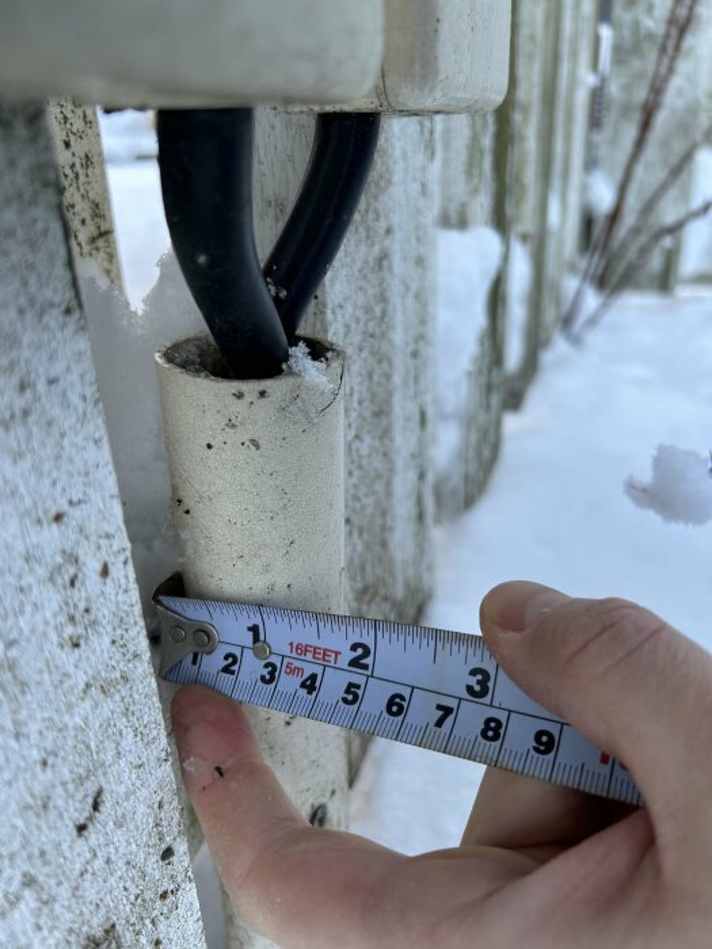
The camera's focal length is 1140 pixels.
the white pvc conduit pipe at (265,521) camera range - 24.7 centimeters
the tape measure at (377,685) z-depth - 26.0 centimeters
estimated width of the white pvc conduit pipe at (265,521) - 3.5 centimeters
the tape measure at (377,685) est. width - 2.5 centimeters
